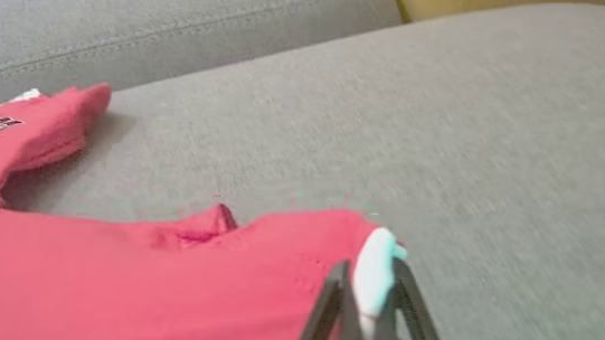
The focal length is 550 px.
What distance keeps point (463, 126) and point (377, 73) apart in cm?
6.8

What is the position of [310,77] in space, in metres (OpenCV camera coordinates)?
(0.005, -0.050, 0.313)

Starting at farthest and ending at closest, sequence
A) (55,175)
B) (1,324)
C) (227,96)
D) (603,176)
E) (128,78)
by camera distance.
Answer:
(128,78) > (227,96) > (55,175) > (603,176) > (1,324)

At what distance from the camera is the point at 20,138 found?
0.877 ft

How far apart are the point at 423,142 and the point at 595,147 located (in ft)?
0.248

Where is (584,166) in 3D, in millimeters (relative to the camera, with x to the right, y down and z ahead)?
(119, -2, 224)

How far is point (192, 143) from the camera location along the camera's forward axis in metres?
0.271

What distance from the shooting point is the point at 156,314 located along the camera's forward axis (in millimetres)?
151

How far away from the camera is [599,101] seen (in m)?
0.259

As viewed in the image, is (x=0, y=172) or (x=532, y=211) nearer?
(x=532, y=211)

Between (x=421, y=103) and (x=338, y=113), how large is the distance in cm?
4.1

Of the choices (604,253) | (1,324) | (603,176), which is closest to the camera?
(1,324)

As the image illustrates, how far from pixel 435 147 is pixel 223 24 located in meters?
0.265

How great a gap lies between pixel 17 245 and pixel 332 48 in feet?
0.706

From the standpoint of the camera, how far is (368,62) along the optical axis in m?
0.317

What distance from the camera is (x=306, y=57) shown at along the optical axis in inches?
13.30

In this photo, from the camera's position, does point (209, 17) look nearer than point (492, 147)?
No

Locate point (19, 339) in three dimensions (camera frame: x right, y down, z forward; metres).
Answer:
(-0.076, 0.046, 0.152)

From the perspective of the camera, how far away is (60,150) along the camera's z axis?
0.894 ft

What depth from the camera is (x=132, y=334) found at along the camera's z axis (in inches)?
5.71

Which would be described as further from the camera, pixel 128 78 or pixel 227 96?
pixel 128 78

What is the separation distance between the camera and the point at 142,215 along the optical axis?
0.766 feet

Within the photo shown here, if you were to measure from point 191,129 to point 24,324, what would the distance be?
142mm
